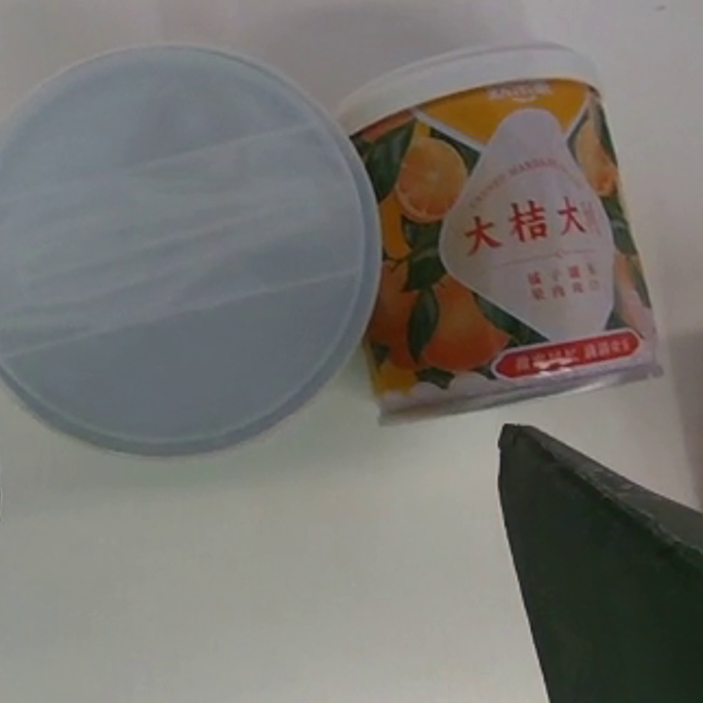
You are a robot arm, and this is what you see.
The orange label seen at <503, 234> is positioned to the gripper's right.
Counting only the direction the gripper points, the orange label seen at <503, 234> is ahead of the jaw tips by 4.5 cm.
